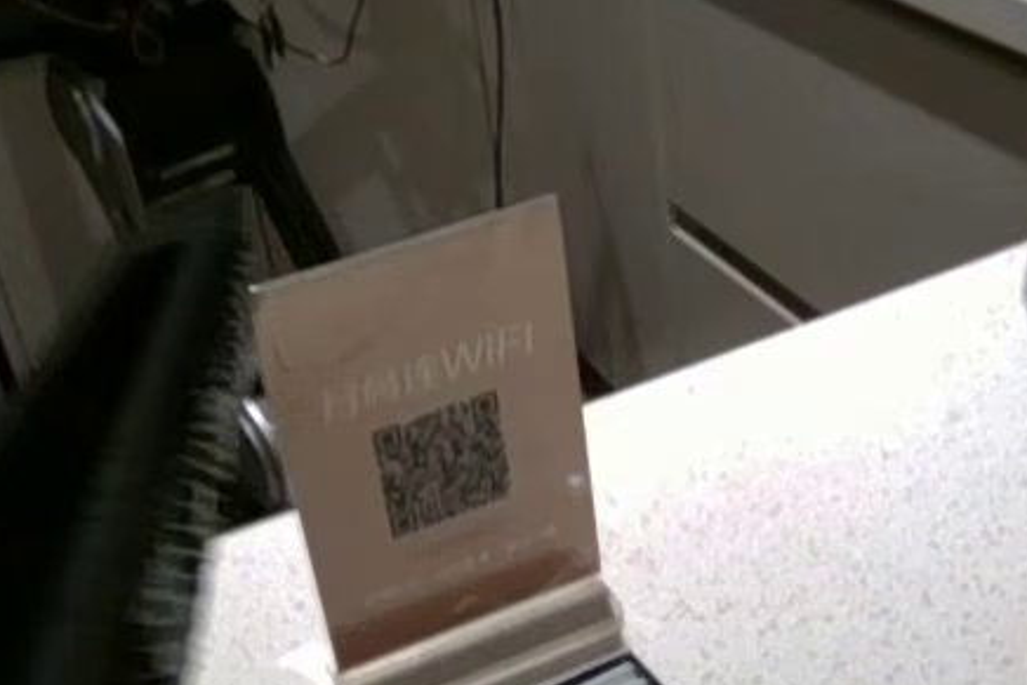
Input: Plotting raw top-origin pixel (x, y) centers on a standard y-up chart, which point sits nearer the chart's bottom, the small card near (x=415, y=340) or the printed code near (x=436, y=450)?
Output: The small card
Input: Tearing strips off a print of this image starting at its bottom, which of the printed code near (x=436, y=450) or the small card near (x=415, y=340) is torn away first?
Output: The printed code
